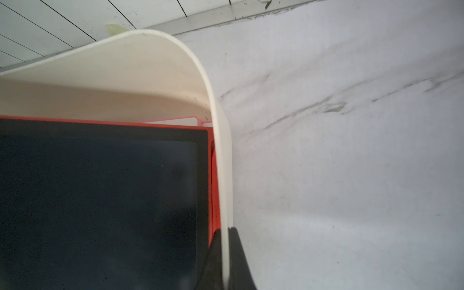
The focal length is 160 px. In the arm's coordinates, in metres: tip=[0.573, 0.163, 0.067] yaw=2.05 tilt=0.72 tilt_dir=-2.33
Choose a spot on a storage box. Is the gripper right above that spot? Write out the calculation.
Storage box: at (120, 72)
Spot straight below the gripper: (226, 237)
Offset right in the picture ≈ -0.061 m
Offset up in the picture ≈ 0.091 m
Picture right, in the arm's axes = (cos(yaw), sin(yaw)) = (cos(2.05), sin(2.05)) = (-0.461, 0.887)
Picture up, in the arm's axes = (-sin(yaw), cos(yaw)) = (-0.887, -0.461)
Move = offset right × picture right + offset up × picture up = -0.061 × (-0.461, 0.887) + 0.091 × (-0.887, -0.461) = (-0.053, -0.096) m
New position = tip + move = (0.573, 0.163) + (-0.053, -0.096) = (0.520, 0.067) m
Length of the move = √((-0.053)² + (-0.096)²) = 0.110 m
Lined up (within 0.02 m)? 0.110 ≥ 0.02, so no
